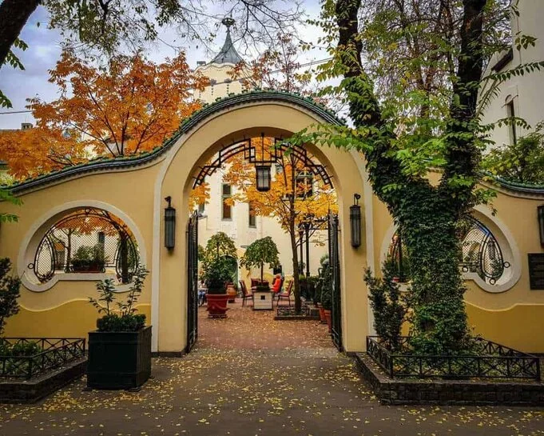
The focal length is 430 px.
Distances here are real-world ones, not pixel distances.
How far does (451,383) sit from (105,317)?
482 cm

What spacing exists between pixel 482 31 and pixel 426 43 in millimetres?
5208

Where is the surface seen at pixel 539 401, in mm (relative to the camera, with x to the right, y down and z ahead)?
(3232, 2209, 5219)

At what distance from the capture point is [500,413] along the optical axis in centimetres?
501

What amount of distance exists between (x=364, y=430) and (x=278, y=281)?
15.8 m

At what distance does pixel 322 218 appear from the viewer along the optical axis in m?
16.7

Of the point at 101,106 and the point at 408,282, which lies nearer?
the point at 408,282

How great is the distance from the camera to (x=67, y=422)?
482 centimetres

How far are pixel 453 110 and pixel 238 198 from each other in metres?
10.6

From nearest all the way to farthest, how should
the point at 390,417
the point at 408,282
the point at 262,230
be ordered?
the point at 390,417 < the point at 408,282 < the point at 262,230

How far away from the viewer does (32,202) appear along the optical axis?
8.91 metres

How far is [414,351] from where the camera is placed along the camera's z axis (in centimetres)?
625

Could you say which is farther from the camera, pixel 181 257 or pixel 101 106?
pixel 101 106

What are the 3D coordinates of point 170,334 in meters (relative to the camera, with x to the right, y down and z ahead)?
(-2.00, 2.28, 8.52)

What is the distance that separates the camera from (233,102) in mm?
8945

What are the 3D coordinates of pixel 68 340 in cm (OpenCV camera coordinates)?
(-348, 209, 738)

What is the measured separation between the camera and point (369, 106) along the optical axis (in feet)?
22.8

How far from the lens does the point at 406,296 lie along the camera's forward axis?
7098 mm

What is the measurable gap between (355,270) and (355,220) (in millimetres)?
1002

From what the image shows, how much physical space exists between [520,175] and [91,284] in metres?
10.3

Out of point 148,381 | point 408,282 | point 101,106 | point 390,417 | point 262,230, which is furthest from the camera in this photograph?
point 262,230

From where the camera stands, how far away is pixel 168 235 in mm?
8641

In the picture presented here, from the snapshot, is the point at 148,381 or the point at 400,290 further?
the point at 400,290
